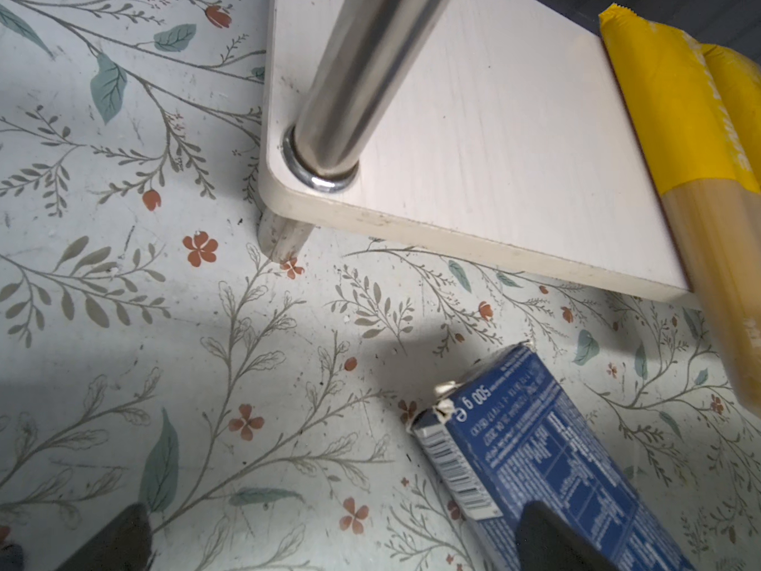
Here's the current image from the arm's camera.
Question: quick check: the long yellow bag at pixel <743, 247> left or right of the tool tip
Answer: right

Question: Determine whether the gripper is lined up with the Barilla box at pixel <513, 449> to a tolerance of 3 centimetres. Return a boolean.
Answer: false

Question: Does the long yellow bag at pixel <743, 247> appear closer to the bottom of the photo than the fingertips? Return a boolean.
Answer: false

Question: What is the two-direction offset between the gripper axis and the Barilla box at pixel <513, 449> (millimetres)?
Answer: right: 74 millimetres, down: 30 millimetres

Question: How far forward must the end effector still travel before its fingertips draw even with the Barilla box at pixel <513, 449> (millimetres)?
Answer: 51 millimetres

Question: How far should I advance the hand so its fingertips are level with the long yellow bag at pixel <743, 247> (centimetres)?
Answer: 13.5 centimetres

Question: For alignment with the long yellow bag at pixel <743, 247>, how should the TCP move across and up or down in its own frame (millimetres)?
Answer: right: 225 millimetres, up: 24 millimetres

